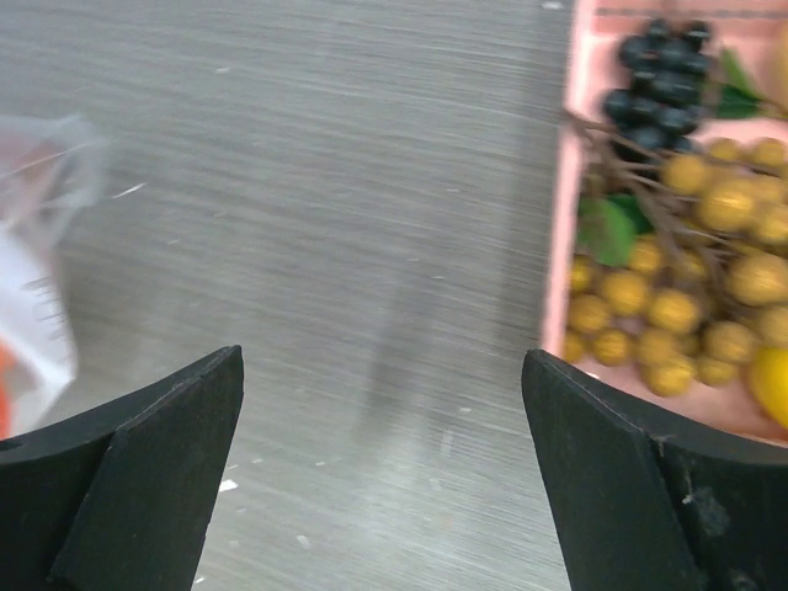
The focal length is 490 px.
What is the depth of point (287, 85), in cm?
37.9
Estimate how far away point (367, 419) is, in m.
0.325
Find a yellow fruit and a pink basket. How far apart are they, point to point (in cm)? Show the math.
Yellow fruit: pixel (674, 310), depth ≈ 25.8 cm
Pink basket: pixel (745, 25), depth ≈ 31.9 cm
Offset in the image plane ≈ 20.6 cm
Depth offset = 31.9 - 25.8 = 6.1 cm
Straight-line distance = √(offset in the image plane² + depth offset²) = √(20.6² + 6.1²) = 21.5 cm
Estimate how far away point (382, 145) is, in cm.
35.9
